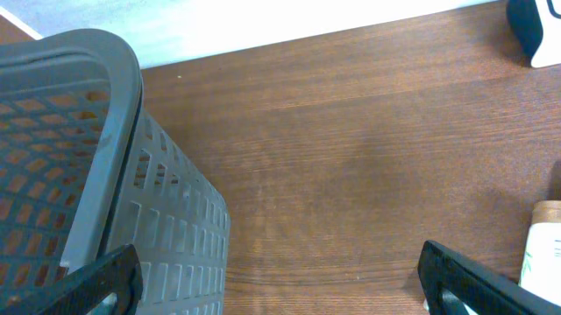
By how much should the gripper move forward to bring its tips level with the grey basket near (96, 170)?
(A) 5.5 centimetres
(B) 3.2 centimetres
(A) 5.5 centimetres
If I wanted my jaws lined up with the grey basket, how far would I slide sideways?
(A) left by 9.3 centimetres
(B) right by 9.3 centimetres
(A) left by 9.3 centimetres
